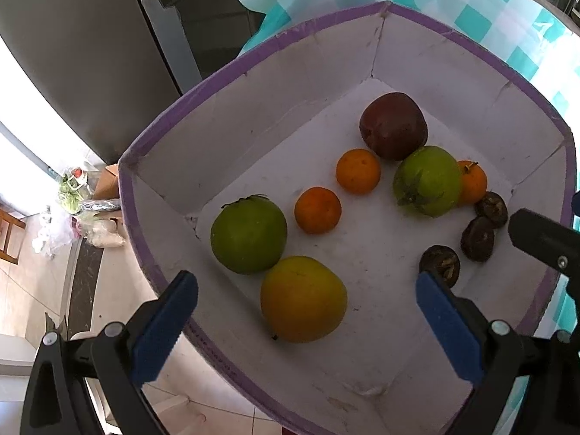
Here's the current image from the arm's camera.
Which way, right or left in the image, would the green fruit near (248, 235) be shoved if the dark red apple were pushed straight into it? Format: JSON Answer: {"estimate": "left"}
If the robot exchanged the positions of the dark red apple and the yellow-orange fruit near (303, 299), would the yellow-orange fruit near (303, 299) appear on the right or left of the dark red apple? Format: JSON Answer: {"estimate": "right"}
